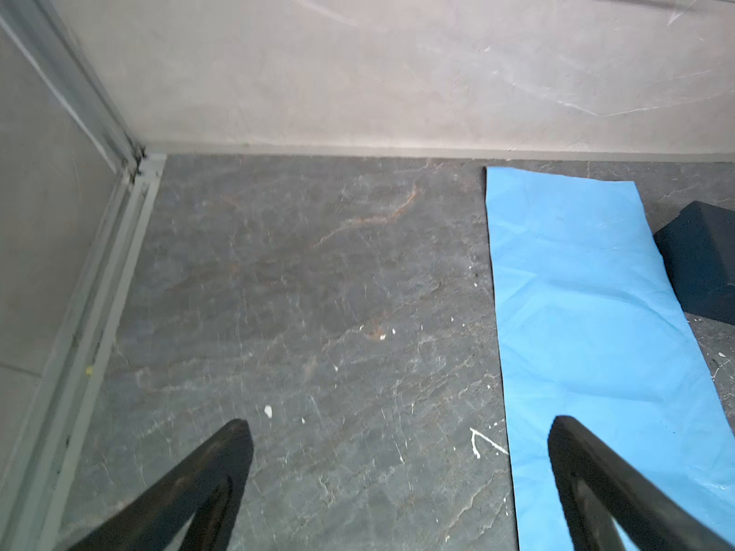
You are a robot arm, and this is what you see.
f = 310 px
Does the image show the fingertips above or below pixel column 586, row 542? In the image, the fingertips are above pixel column 586, row 542.
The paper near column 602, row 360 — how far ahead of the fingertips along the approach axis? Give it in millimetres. 221 millimetres along the approach axis.
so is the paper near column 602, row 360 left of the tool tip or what No
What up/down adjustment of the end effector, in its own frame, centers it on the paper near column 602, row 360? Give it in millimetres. It's 178 millimetres down.
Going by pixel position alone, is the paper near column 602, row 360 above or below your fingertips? The paper near column 602, row 360 appears above the fingertips in the picture.
